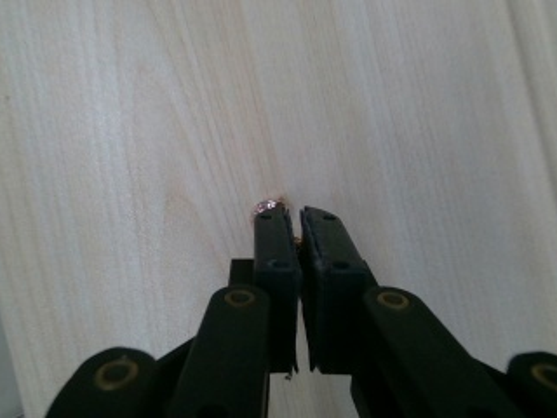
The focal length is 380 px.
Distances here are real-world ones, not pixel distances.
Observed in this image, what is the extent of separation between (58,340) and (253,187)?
0.284ft

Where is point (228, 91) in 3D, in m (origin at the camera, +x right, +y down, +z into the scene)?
(-0.017, -0.040, 0.128)

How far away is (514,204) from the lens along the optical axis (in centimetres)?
13.1

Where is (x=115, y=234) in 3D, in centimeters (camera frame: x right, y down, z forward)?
(-5.6, 0.9, 12.7)

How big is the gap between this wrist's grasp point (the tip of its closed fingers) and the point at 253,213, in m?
0.019

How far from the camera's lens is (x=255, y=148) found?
12.8 cm

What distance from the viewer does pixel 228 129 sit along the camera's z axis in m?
0.128

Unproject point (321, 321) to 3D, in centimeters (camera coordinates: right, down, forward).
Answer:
(0.8, 2.2, 7.6)

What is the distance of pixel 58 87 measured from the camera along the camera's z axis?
12.5 cm

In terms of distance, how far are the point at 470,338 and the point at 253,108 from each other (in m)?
0.107

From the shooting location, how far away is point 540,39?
131mm

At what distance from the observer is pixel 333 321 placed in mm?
75

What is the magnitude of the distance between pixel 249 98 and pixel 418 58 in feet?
0.191

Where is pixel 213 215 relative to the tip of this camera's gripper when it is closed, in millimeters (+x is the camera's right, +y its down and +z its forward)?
(-24, -4, 15)

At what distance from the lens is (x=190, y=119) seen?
0.127m

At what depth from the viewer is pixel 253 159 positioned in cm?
12.8

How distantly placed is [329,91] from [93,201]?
89mm

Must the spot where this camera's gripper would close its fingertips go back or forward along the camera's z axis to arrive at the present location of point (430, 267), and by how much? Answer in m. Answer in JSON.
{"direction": "forward", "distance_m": 0.018}

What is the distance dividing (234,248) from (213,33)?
2.89 inches

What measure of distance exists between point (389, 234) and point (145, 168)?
0.086 m

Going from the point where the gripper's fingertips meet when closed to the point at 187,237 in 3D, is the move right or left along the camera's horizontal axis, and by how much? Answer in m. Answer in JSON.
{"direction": "left", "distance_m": 0.033}

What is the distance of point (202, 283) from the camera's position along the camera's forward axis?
129mm
